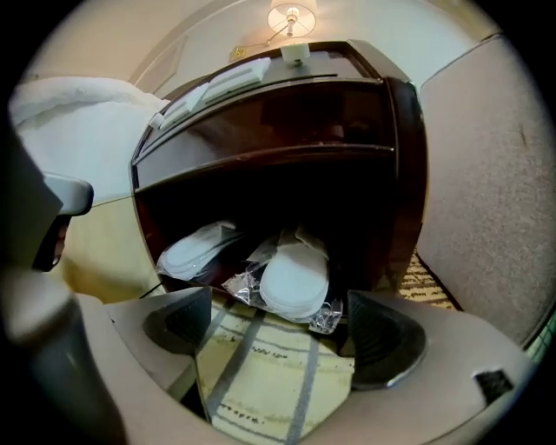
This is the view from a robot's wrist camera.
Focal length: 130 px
Range to pixel (189,268)? Answer in cm. Roughly is fine. Number only.
21
Range to pixel (274,348)? Answer in cm. Roughly is fine. Number only.
19
Range to pixel (188,149)? Answer in cm. Roughly is fine. Number only.
14
